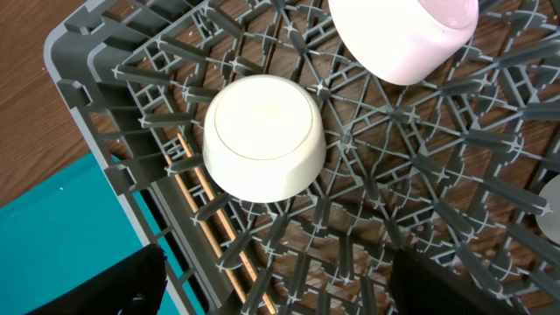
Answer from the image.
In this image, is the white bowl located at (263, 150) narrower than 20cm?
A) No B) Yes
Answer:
B
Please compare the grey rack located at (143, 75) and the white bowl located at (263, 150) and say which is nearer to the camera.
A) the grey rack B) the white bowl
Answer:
B
